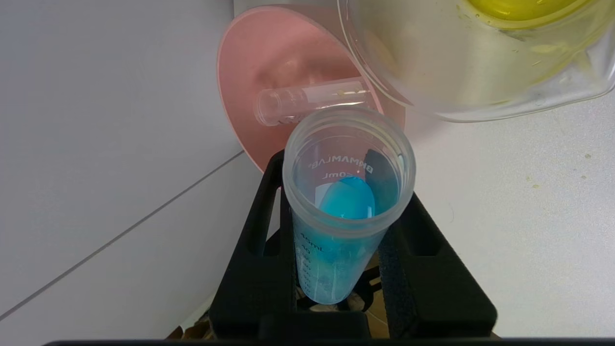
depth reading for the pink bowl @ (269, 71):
26.0 cm
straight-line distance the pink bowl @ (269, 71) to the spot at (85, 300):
32.0 cm
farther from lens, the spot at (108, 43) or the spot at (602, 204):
The spot at (108, 43)
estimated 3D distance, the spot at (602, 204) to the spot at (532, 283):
9.5 cm
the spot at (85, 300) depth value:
34.1 cm
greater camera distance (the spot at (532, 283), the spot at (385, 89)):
The spot at (532, 283)
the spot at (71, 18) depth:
19.6 cm
